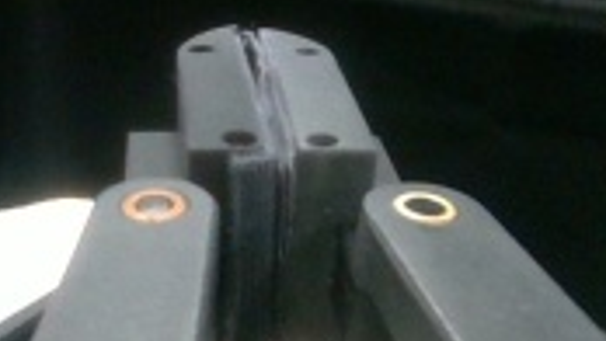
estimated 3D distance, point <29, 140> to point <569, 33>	3ft.
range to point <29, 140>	5ft.
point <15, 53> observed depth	5ft.
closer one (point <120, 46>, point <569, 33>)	Point <569, 33>.
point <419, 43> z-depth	4ft.
